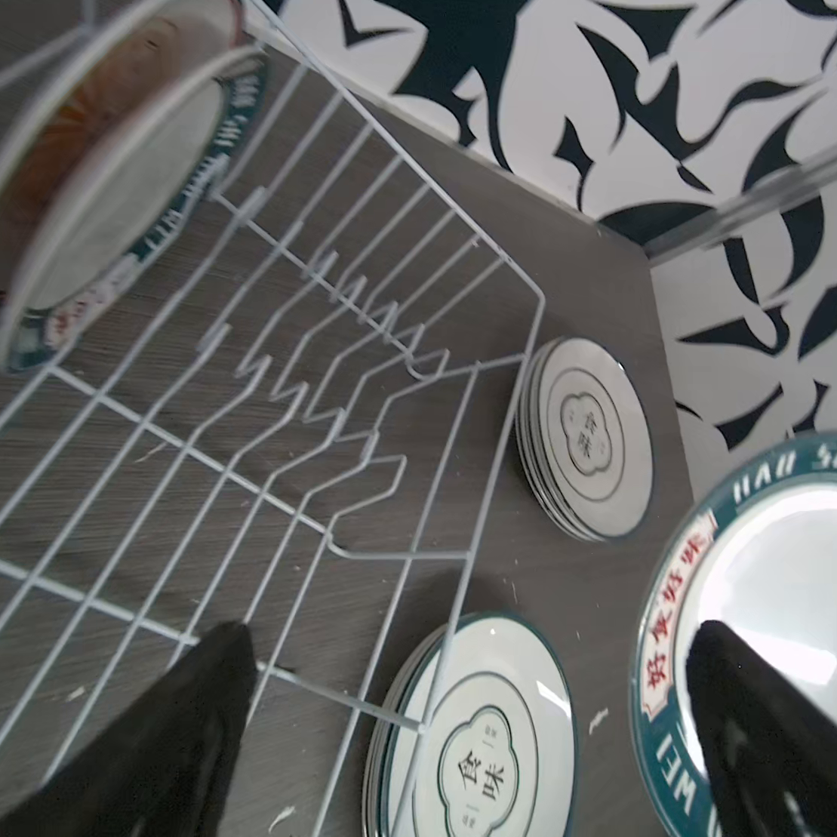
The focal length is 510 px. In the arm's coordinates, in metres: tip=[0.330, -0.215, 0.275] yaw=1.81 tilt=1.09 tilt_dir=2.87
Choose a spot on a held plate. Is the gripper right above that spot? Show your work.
Held plate: at (819, 575)
Spot straight below the gripper: (130, 623)
Error right in the image ≈ 0.203 m
Error up in the image ≈ 0.018 m
Image right, in the arm's axes = (cos(yaw), sin(yaw)) = (cos(1.81), sin(1.81)) = (-0.237, 0.972)
Image up, in the arm's axes = (-sin(yaw), cos(yaw)) = (-0.972, -0.237)
Move = error right * image right + error up * image up = 0.203 * (-0.237, 0.972) + 0.018 * (-0.972, -0.237) = (-0.066, 0.193) m
Goal = tip + move = (0.330, -0.215) + (-0.066, 0.193) = (0.264, -0.022) m
Length of the move = sqrt((-0.066)^2 + 0.193^2) = 0.204 m
Lined up (within 0.02 m)? 0.204 >= 0.02, so no
